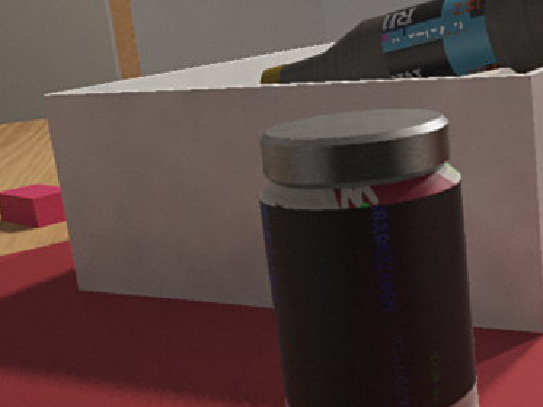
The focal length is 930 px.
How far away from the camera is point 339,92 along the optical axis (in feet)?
1.47

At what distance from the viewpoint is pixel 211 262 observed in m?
0.52

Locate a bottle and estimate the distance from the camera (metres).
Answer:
(453, 37), 0.576 metres

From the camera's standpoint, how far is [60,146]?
568mm

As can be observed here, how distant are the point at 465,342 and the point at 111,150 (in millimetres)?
308

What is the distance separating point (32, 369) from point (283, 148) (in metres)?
0.24

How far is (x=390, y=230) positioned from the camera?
0.27 metres

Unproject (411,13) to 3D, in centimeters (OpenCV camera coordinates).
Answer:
(9.1, -12.5, 60.3)

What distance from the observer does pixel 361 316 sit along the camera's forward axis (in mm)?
271

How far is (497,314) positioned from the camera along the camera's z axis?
0.43 metres

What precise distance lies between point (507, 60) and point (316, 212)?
13.36 inches

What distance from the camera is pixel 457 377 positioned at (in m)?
0.28

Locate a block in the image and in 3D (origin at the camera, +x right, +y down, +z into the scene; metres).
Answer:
(32, 205), at (-0.190, 0.002, 0.783)

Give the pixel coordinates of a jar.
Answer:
(371, 307)

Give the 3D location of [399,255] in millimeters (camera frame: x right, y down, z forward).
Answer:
(37, 15, 267)

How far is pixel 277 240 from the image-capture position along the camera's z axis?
282 mm
